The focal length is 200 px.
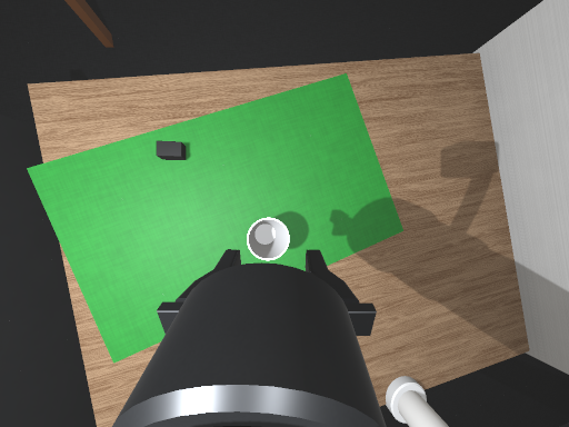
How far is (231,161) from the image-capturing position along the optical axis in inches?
16.03

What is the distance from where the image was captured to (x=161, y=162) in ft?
1.27

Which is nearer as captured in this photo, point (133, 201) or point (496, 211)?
point (133, 201)

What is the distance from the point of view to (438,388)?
1536 millimetres

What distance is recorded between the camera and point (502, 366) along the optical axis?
163.2 centimetres

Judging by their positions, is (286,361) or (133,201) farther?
(133,201)

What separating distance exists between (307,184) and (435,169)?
32.4 cm

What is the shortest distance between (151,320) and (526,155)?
0.89 m

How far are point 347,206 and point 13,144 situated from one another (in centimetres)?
76.2

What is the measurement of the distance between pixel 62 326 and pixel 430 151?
3.221 ft

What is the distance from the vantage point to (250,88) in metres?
0.42

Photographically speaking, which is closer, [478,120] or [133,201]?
[133,201]

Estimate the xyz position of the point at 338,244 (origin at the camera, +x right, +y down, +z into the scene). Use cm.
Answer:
(12.0, 6.8, 44.0)

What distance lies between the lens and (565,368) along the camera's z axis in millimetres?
460

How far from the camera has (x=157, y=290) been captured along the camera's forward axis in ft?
1.25

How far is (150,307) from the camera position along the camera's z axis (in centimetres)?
38.0

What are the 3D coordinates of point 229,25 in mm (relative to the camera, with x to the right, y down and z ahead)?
(-368, -1261, 1327)
